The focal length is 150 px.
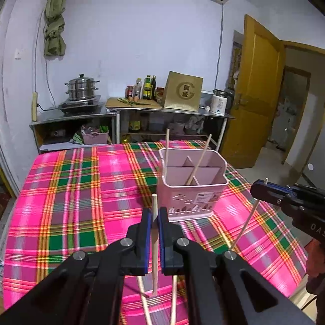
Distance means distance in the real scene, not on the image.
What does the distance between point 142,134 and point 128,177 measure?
1.15m

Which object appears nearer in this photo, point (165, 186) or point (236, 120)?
point (165, 186)

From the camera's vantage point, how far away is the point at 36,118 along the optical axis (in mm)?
903

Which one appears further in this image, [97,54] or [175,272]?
[97,54]

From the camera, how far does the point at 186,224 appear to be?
0.34m

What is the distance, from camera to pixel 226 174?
537mm

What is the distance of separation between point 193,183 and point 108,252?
10.99 inches

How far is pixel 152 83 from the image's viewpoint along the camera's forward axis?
4.615ft

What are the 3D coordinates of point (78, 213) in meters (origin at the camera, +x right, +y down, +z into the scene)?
(-0.199, 0.120, 0.316)

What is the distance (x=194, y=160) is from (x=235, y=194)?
0.20 metres

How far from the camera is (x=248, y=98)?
4.552ft

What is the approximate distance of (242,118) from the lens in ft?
4.94

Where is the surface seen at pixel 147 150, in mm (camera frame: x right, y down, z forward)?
(-60, -51, 618)

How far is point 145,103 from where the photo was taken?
1.21 m

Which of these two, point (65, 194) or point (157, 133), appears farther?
point (157, 133)

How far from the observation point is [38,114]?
0.96 meters

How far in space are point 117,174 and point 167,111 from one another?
0.85 metres
